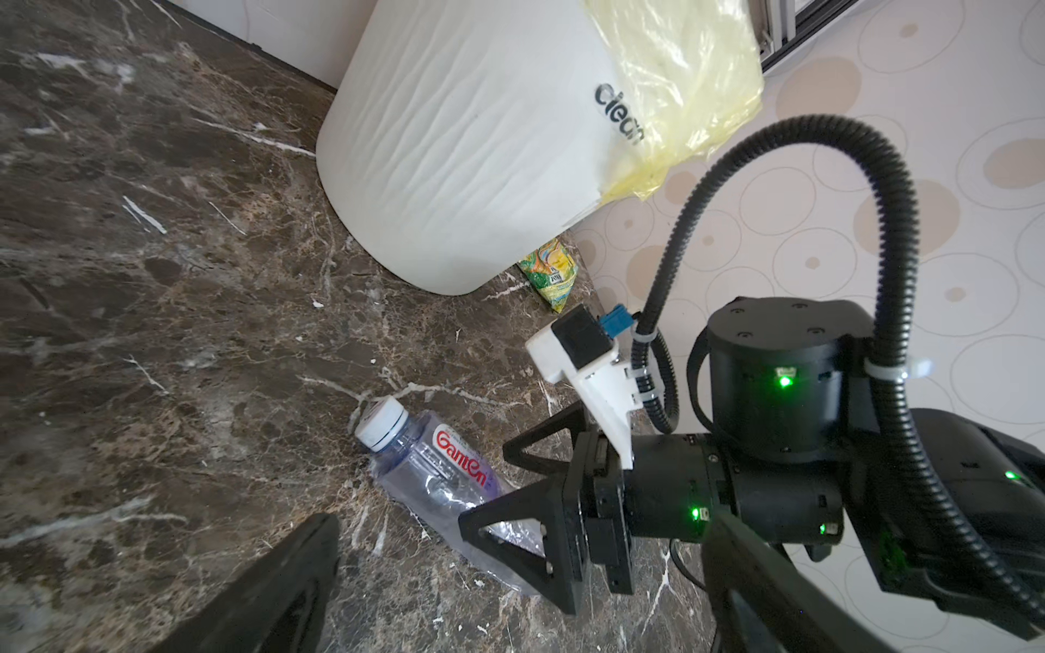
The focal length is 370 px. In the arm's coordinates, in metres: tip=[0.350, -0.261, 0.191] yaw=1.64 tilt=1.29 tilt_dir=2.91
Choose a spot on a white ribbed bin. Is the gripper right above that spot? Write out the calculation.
White ribbed bin: at (463, 158)
Spot straight below the gripper: (259, 597)
Offset right in the picture ≈ -0.009 m, after correcting for the viewing angle (in raw pixels, the point is right of the landing spot)
Offset up in the picture ≈ 0.226 m
Picture right, in the arm's axes = (cos(yaw), sin(yaw)) = (cos(1.64), sin(1.64)) = (-0.069, 0.998)
Picture up, in the arm's axes = (-sin(yaw), cos(yaw)) = (-0.998, -0.069)
Move = offset right × picture right + offset up × picture up = -0.009 × (-0.069, 0.998) + 0.226 × (-0.998, -0.069) = (-0.225, -0.025) m
Goal = tip + move = (0.350, -0.261) + (-0.225, -0.025) = (0.125, -0.286) m
Length of the move = √((-0.225)² + (-0.025)²) = 0.226 m
Lined up (within 0.02 m)? 0.226 ≥ 0.02, so no
